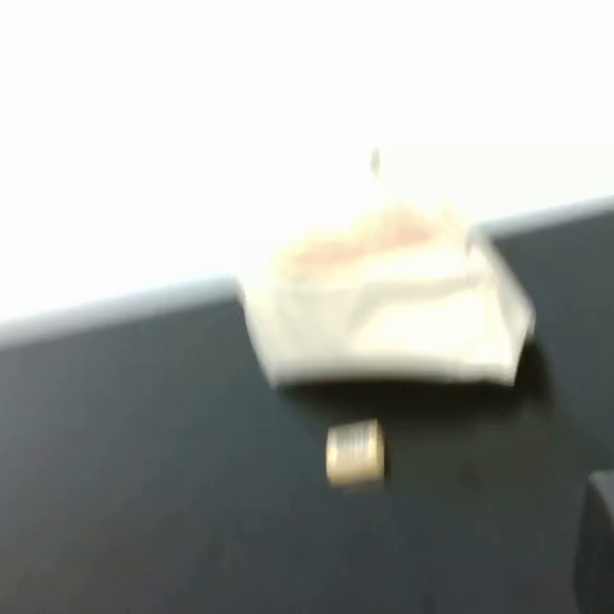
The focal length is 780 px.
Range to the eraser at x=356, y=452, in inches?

16 in.

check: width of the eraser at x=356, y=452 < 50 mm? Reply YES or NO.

YES.

